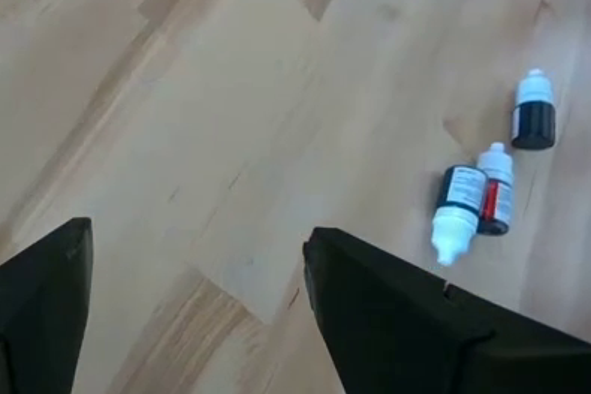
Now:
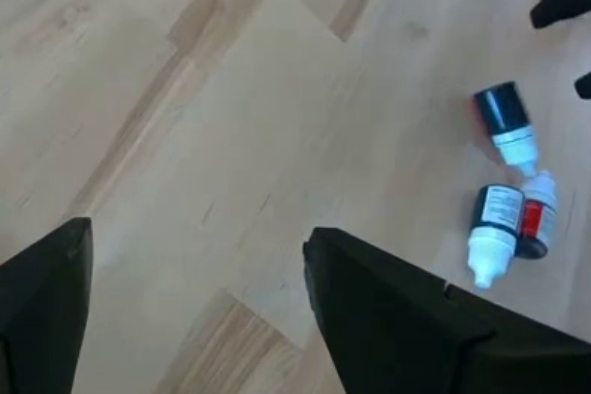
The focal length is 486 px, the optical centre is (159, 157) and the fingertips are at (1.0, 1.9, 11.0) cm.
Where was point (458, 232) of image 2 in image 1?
[423, 210]
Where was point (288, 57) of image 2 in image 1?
[261, 34]
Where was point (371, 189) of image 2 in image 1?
[341, 170]
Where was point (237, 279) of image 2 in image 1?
[205, 256]
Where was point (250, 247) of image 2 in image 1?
[219, 225]
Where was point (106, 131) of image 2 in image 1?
[75, 102]
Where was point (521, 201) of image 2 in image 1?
[484, 182]
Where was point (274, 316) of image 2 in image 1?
[242, 293]
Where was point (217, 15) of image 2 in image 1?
out of view
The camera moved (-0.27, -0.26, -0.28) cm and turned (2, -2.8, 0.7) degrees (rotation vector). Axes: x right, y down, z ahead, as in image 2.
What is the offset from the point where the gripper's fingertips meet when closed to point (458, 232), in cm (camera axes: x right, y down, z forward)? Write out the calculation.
Same point in image 1: (423, 210)
Lens distortion: small
With the camera's turn undone = (423, 210) rotated by (-2, 2.8, -0.7) degrees = (457, 226)
Shift in y = 226 - 232 = -6 px, too small to triangulate
Depth by eye ~ 22.5 cm
Right of the camera ~ 14.0 cm
Down from the camera ~ 3.5 cm
From the fingertips = (right, down, depth) - fingertips = (14.0, 3.5, 22.5) - (1.0, 1.9, 11.0) = (13.0, 1.6, 11.5) cm
Between the fingers? no
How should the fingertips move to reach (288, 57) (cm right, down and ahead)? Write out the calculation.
Same point in image 1: (261, 34)
Lens distortion: small
With the camera's turn undone = (261, 34) rotated by (-2, 2.8, -0.7) degrees = (284, 49)
Shift in y = 49 - 57 = -8 px, too small to triangulate
Depth by eye ~ 20.7 cm
Right of the camera = (x - centre x) * depth / focal length = (288 - 159) * 20.7 / 486 = 5.5 cm
Down from the camera = (y - centre y) * depth / focal length = (57 - 157) * 20.7 / 486 = -4.3 cm
From the fingertips = (right, down, depth) - fingertips = (5.5, -4.3, 20.7) - (1.0, 1.9, 11.0) = (4.5, -6.2, 9.7) cm
Between the fingers? no
